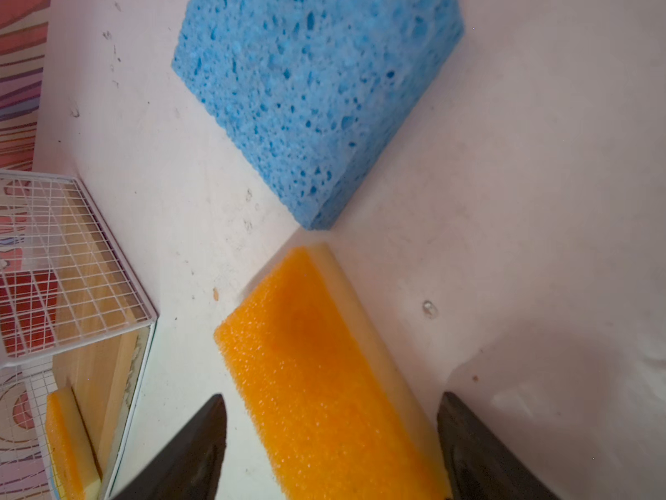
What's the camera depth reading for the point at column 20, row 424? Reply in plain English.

It's roughly 63.1 cm from the lens.

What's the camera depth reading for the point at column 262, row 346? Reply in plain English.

It's roughly 11.2 cm from the lens.

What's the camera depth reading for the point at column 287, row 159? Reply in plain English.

It's roughly 10.6 cm from the lens.

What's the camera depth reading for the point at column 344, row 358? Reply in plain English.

It's roughly 9.2 cm from the lens.

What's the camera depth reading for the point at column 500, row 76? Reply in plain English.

It's roughly 8.0 cm from the lens.

